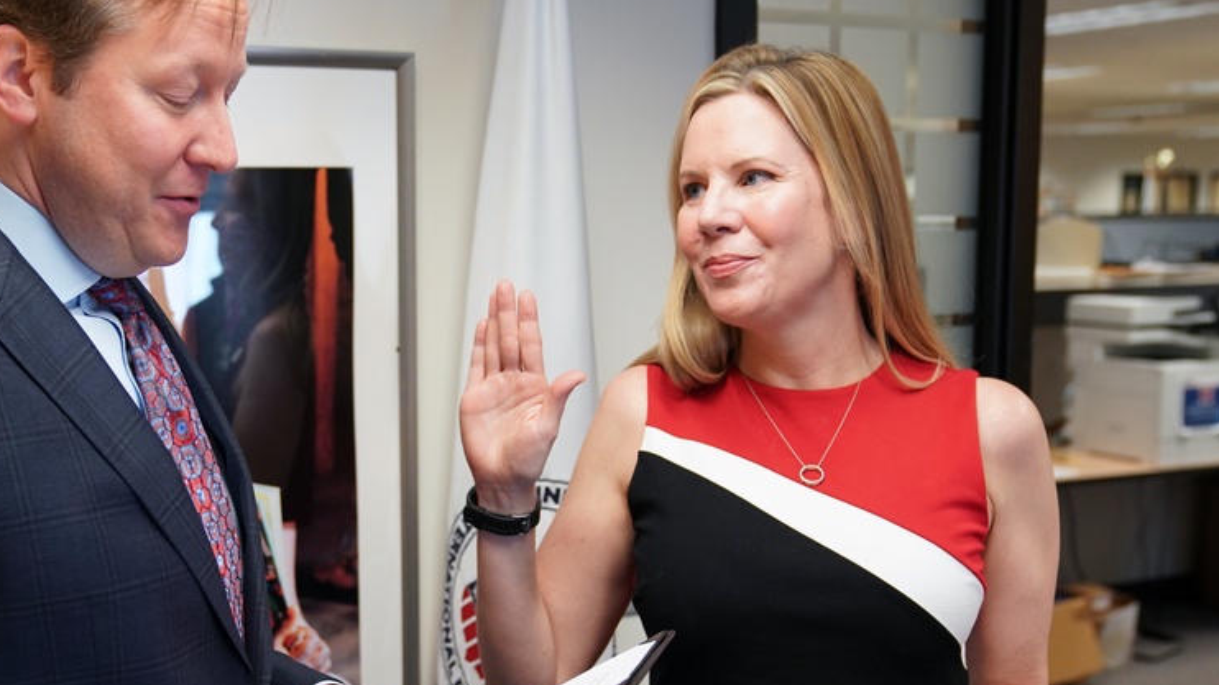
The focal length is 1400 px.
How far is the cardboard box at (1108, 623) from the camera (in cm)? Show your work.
Opposite edges: (1082, 583), (1119, 667)
Real span ≈ 37.0 cm
Span in pixels = √((1119 − 1082)² + (667 − 583)²) = 92 px
Distance = focal length × real span / span in pixels = 1400 × 37.0 / 92 = 563.0 cm
